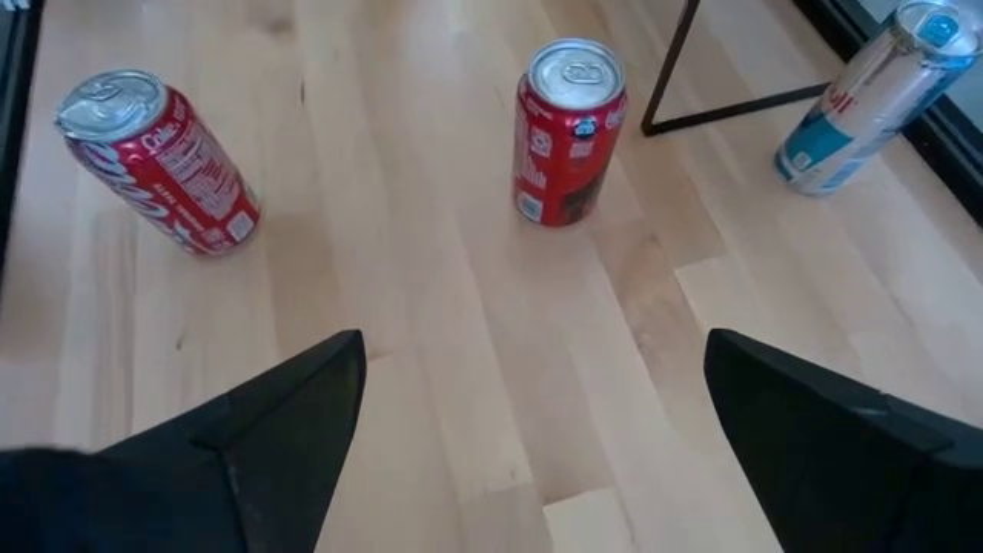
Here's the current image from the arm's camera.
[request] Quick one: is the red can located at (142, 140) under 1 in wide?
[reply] no
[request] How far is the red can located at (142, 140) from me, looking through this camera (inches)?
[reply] 10.3 in
